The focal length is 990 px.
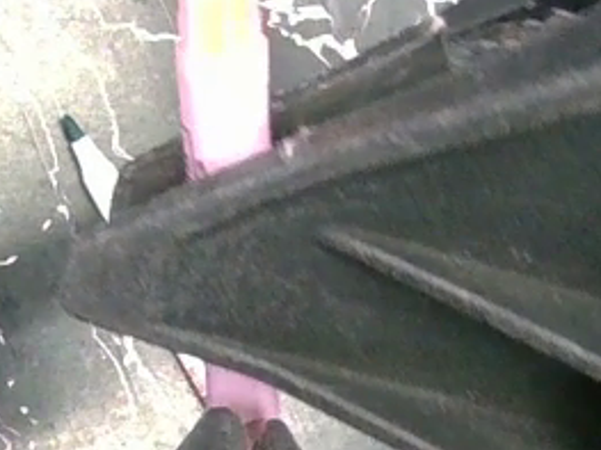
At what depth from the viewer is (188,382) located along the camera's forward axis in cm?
25.5

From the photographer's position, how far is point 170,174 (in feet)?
0.45

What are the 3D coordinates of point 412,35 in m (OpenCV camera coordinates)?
(0.014, -0.023, 0.126)

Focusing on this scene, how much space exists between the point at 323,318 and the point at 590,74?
0.05m

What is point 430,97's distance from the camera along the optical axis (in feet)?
0.36

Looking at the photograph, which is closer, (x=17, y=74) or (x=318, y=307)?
(x=318, y=307)

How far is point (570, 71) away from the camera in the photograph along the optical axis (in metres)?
0.10

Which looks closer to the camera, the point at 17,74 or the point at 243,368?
the point at 243,368

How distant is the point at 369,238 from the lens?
0.12 m

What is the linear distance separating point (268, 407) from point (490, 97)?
0.210 feet

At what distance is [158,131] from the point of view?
25.1 centimetres

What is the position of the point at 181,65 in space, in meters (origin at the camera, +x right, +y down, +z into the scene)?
(-0.014, -0.019, 0.119)

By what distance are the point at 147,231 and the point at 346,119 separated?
28 mm

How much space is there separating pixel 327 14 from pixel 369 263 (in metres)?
0.16

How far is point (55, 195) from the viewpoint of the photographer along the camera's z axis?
0.24 meters

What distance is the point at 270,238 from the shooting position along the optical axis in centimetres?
12.0

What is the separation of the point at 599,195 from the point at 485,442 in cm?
3.6

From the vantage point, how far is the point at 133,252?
0.407 feet

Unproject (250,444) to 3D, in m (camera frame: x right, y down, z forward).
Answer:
(-0.007, 0.031, 0.137)
